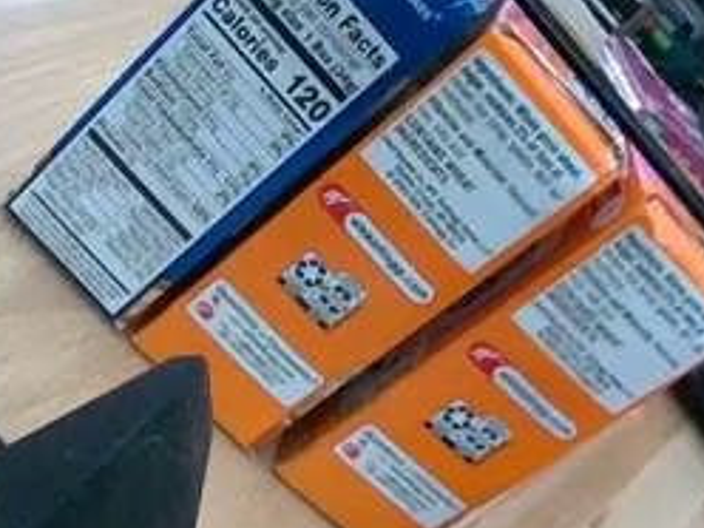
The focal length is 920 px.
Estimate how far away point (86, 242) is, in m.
0.21
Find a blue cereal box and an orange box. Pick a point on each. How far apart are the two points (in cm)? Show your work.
Blue cereal box: at (344, 4), depth ≈ 17.4 cm
Orange box: at (589, 330), depth ≈ 19.7 cm
Offset across the image ≈ 8.2 cm
Depth offset = 19.7 − 17.4 = 2.3 cm
Straight-line distance = √(offset across the image² + depth offset²) = √(8.2² + 2.3²) = 8.5 cm
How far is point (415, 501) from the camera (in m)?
0.23
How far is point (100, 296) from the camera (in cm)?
22.0
